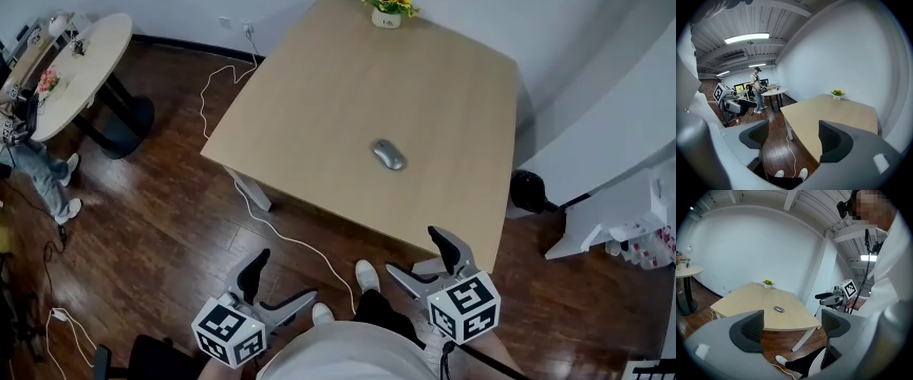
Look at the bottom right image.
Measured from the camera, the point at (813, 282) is 128.7 cm away.
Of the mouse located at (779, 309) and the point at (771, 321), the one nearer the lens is the point at (771, 321).
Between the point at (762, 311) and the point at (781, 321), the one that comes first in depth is the point at (762, 311).
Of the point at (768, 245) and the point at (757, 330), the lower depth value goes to the point at (757, 330).
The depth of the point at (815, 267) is 135.0 cm.
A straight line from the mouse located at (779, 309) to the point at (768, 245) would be 130.1 cm long.
